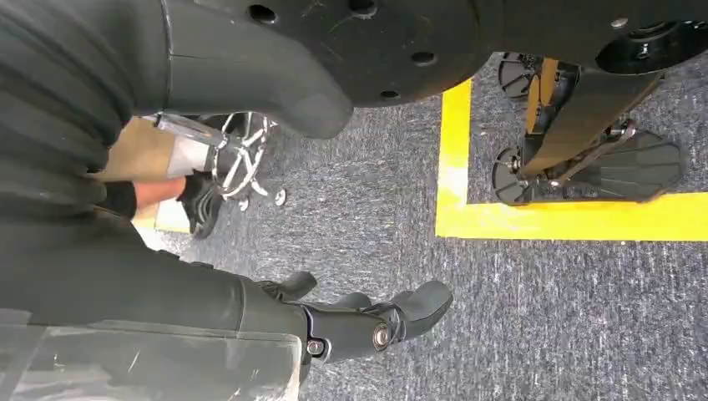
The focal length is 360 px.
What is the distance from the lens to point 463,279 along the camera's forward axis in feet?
2.124

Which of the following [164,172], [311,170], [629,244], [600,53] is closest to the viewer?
[600,53]

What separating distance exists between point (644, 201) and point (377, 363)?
0.541m

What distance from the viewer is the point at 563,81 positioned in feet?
0.891

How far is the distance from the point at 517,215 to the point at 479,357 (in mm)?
245

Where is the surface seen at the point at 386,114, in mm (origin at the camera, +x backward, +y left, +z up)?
(-847, -77, 209)

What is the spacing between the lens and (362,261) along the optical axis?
81.8cm

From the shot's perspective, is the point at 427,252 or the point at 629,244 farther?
the point at 427,252

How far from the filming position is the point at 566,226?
54.8 cm

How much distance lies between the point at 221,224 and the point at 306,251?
0.497m

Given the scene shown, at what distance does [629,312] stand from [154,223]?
1.678m

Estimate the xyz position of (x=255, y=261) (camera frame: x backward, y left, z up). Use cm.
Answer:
(-110.8, 30.1, -17.7)

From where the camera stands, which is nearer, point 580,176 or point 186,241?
point 580,176

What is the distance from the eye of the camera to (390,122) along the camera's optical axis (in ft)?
2.736

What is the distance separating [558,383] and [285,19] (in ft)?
1.979

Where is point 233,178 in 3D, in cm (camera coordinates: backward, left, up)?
(-121.3, 40.5, 8.3)

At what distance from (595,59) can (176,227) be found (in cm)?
153.9

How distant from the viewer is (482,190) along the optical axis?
0.650 meters

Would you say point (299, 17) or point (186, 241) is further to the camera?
point (186, 241)

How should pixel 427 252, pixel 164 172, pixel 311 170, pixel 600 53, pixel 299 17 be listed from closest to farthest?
pixel 299 17, pixel 600 53, pixel 427 252, pixel 311 170, pixel 164 172

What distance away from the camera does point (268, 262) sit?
3.496ft

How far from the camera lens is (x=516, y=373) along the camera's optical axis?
1.833 feet

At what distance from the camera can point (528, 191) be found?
57.5 centimetres
